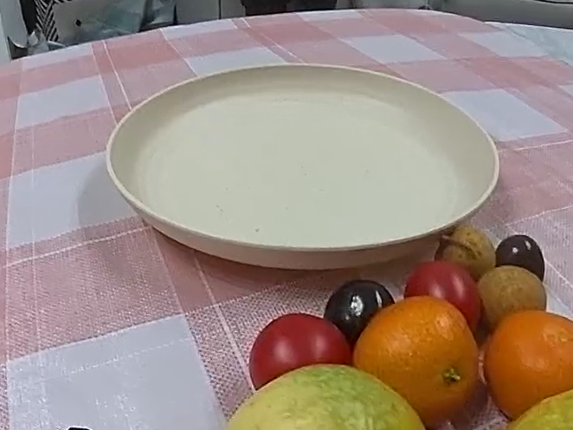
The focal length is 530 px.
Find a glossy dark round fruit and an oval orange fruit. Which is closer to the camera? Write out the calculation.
Glossy dark round fruit: pixel (352, 307), depth ≈ 17.6 cm
Oval orange fruit: pixel (420, 342), depth ≈ 14.4 cm
Compare the depths: 14.4 < 17.6
Closer to the camera: oval orange fruit
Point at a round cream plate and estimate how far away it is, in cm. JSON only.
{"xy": [290, 166], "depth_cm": 27.8}
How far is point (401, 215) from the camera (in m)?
0.246
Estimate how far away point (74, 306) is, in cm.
20.6
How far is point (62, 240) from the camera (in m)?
0.239
